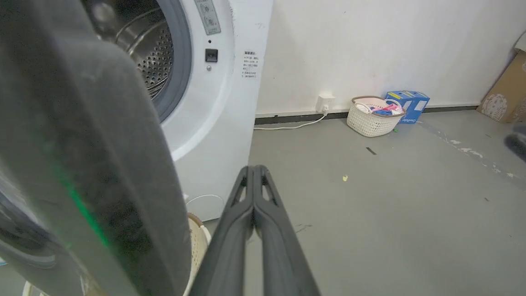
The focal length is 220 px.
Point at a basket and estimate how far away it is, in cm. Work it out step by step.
Location: (373, 125)
Opposite edges: (349, 112), (398, 121)
Size in the image = √((398 - 349)² + (121 - 112)²) = 50 px
Physical size ≈ 27.9 cm
Depth = focal length × physical size / size in the image = 220 × 27.9 / 50 = 122.8 cm
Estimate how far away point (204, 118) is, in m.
0.452
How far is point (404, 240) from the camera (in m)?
0.727
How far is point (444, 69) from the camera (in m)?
1.482
